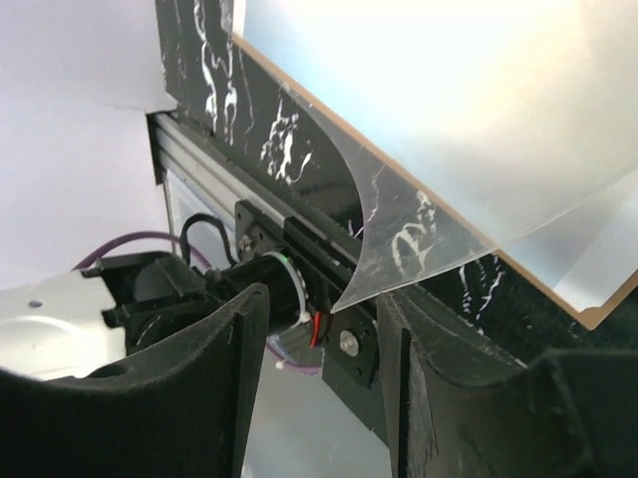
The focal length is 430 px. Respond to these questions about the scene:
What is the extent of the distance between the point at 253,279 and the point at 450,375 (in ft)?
0.859

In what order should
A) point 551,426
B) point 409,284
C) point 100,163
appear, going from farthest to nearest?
1. point 100,163
2. point 409,284
3. point 551,426

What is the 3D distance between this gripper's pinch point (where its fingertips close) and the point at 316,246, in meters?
0.175

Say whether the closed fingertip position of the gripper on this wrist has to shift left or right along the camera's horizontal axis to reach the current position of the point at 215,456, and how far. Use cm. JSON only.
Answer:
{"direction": "left", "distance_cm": 2.1}

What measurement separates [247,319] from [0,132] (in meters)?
0.487

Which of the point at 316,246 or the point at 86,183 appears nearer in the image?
the point at 316,246

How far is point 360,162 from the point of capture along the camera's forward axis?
10.17 inches

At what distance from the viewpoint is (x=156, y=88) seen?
529 millimetres

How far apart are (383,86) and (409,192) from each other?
2.24 inches

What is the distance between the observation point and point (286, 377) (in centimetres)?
44.7

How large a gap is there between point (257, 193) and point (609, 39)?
0.961ft

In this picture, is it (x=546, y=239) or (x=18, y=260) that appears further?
(x=18, y=260)

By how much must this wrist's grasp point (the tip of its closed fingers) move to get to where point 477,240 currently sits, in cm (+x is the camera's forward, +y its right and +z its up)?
(5.4, 7.5, 1.8)

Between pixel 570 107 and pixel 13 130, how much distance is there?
1.724 ft

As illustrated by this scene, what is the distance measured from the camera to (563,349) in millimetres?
184

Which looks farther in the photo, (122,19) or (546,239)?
(122,19)

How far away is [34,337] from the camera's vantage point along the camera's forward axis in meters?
0.229

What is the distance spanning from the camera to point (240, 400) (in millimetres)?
110

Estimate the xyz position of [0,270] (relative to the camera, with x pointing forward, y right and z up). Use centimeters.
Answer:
(53.3, -38.0, -3.8)

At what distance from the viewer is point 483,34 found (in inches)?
6.68

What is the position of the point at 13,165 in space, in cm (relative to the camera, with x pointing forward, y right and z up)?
(48.6, -33.2, 8.0)

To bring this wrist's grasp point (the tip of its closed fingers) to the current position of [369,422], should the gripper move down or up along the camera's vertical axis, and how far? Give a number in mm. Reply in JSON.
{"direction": "down", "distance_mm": 125}

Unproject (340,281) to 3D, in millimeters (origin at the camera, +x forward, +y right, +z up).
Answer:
(310, 16, -30)

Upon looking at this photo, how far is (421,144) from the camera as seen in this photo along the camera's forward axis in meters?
0.212

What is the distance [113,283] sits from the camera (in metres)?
0.270

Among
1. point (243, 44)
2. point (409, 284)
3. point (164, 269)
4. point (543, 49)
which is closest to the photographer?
point (543, 49)

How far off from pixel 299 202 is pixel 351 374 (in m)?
0.138
